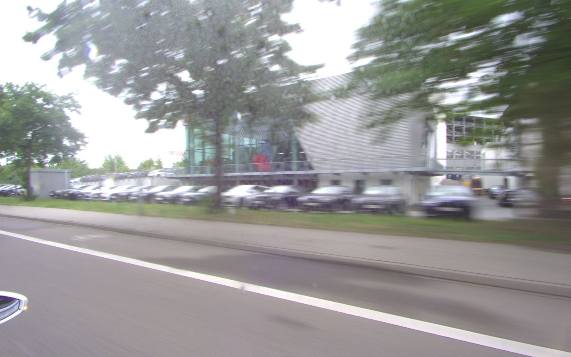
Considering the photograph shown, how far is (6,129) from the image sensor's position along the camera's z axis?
20159 millimetres

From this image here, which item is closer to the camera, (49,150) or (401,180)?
(49,150)

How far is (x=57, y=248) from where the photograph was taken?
7020mm

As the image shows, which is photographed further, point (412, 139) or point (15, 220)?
point (412, 139)

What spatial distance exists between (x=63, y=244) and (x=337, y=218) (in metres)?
7.93

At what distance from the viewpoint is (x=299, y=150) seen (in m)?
54.0

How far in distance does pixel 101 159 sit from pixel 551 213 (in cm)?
2480

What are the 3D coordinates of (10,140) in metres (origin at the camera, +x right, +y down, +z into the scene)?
(-20.24, -3.08, 21.49)

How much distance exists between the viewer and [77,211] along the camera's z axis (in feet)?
47.7

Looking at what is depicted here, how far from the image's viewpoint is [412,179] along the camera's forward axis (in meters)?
28.4

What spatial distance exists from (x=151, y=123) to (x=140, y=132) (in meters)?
1.03

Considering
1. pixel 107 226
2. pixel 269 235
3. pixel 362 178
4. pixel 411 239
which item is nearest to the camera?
pixel 411 239

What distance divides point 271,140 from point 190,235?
4.21 m

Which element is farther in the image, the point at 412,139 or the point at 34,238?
the point at 412,139

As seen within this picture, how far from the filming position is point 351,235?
7.67 meters

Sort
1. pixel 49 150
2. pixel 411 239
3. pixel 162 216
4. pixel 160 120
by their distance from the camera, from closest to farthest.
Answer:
pixel 411 239, pixel 162 216, pixel 160 120, pixel 49 150

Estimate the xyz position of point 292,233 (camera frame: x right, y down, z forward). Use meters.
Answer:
(0.19, 1.32, 8.01)

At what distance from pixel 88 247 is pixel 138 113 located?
24.6 ft

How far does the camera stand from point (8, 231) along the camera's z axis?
9.61 metres

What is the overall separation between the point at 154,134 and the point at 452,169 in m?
24.9

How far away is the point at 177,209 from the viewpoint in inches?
546

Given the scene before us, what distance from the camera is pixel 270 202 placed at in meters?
14.0

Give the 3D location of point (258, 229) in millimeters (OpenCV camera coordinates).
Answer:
(-805, 1301, 8707)
